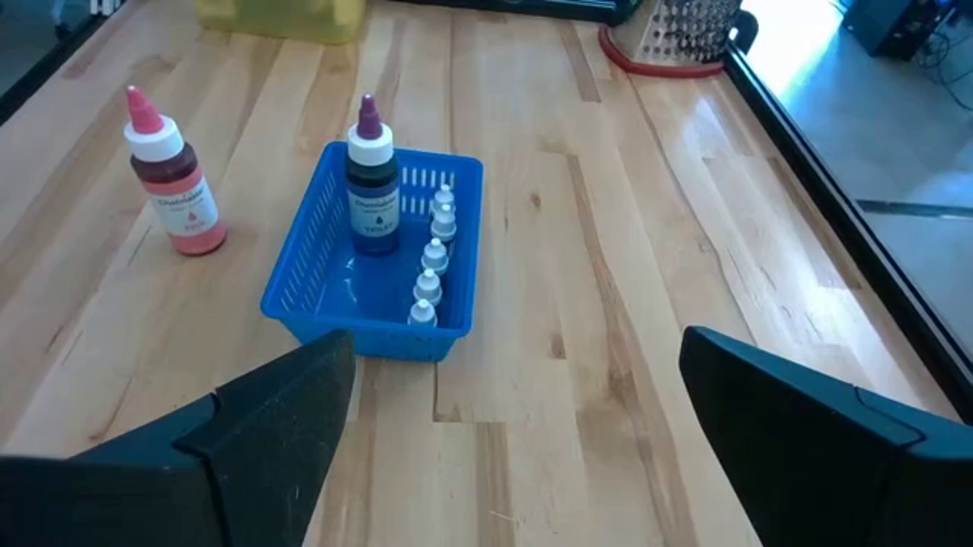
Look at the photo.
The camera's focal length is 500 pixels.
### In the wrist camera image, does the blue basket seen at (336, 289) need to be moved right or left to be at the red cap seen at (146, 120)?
left

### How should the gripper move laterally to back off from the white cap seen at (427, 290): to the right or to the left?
right

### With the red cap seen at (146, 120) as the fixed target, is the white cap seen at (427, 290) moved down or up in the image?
up

